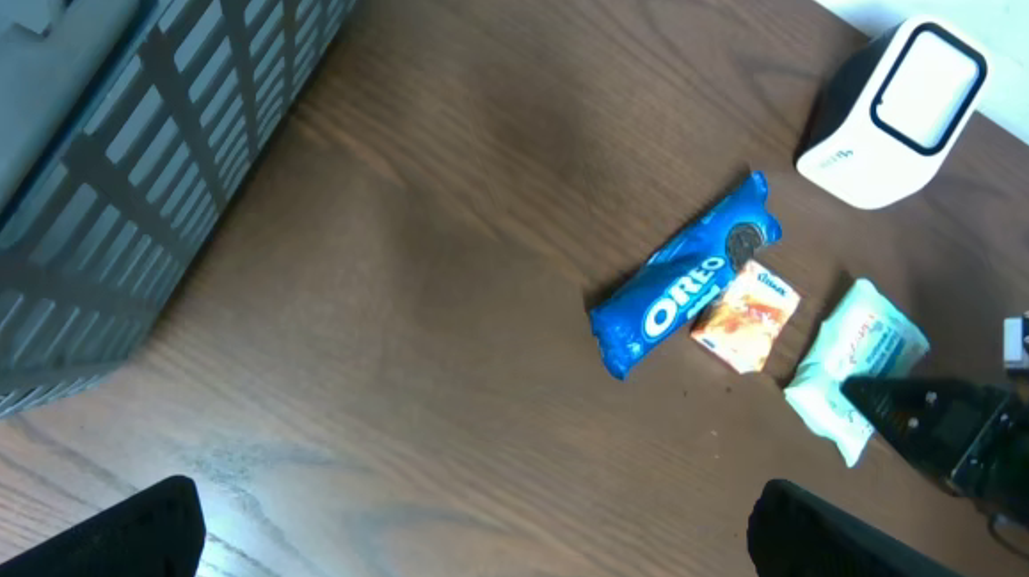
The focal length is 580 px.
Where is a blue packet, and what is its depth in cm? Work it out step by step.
Position in the image: (688, 270)
Edges: (664, 247), (711, 301)
Size in the image = sqrt((711 - 664)^2 + (301 - 247)^2) = 72 px
Physical size: about 5.3 cm
Depth = focal length * physical size / size in the image = 580 * 5.3 / 72 = 42.7 cm
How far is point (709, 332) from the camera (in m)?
0.42
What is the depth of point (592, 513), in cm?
41.1
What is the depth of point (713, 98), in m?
0.48
